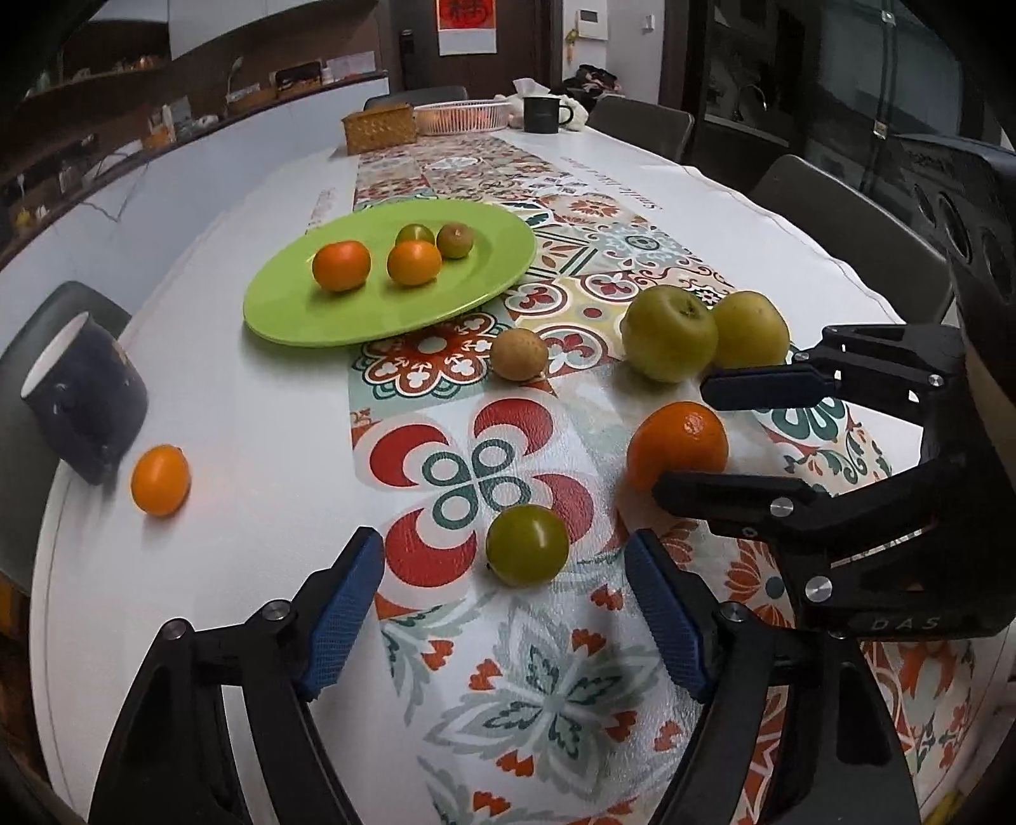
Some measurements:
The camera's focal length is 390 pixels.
**the brown fruit located at <519, 354> how wide
Answer in inches. Digits only.**
1

**distance from camera to the green apple located at <668, 334> in inches? Digits only.**
6

**Grasp planning: width of the green fruit located at <528, 544> in inches? Digits only.**
1

**Camera-wise, the yellow-green fruit located at <750, 330> or the white basket located at <461, 118>, which is closer?**
yellow-green fruit

**What depth would a depth sensor at the camera report for the black mug located at <543, 113> in inches? Digits only.**
26

